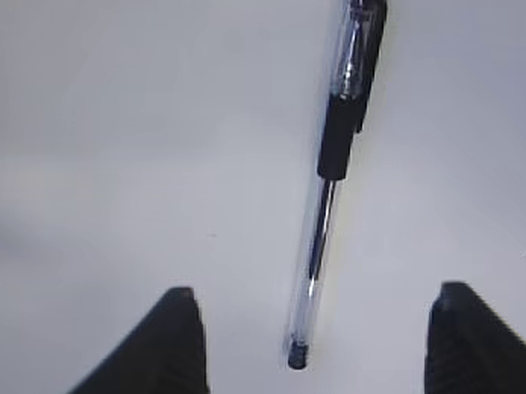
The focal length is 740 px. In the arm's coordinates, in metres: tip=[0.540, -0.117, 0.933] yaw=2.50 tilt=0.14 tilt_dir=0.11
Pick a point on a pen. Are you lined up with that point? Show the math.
Pen: at (366, 8)
Where the gripper would land: (344, 22)
Gap right in the picture ~ 0.007 m
Gap up in the picture ~ 0.005 m
Picture right, in the arm's axes = (cos(yaw), sin(yaw)) = (cos(2.50), sin(2.50)) = (-0.801, 0.598)
Picture up, in the arm's axes = (-sin(yaw), cos(yaw)) = (-0.598, -0.801)
Move = gap right * picture right + gap up * picture up = 0.007 * (-0.801, 0.598) + 0.005 * (-0.598, -0.801) = (-0.009, 0.000) m
Target = tip + move = (0.540, -0.117) + (-0.009, 0.000) = (0.531, -0.117) m
Length of the move = sqrt((-0.009)**2 + 0.000**2) = 0.009 m
Lined up (within 0.02 m)? 0.009 < 0.02, so yes
